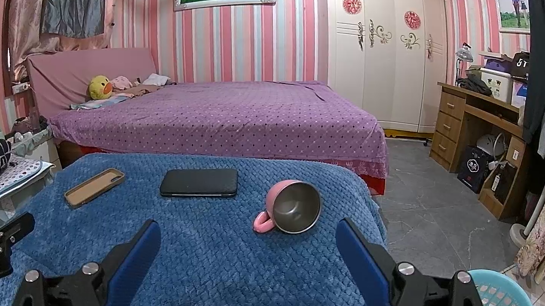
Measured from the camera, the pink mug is 14.1 inches away.
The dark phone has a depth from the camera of 17.8 inches.
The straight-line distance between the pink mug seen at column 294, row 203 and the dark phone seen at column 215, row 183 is 6.5 inches.
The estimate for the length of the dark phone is 6.0 inches.
